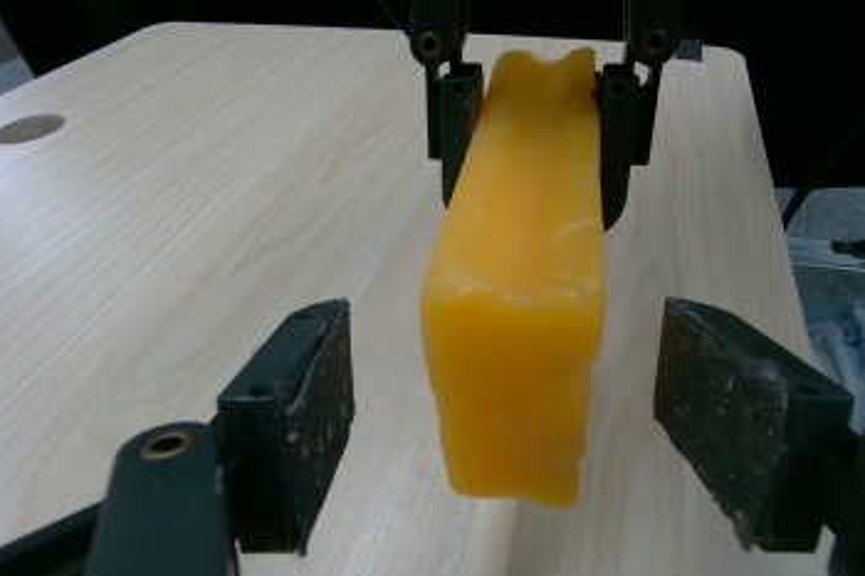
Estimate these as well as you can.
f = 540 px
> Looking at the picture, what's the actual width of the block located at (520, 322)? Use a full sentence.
The span of the block located at (520, 322) from edge to edge is 3.2 cm.
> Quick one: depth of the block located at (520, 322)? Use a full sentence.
In this image, the depth of the block located at (520, 322) is roughly 9.4 cm.
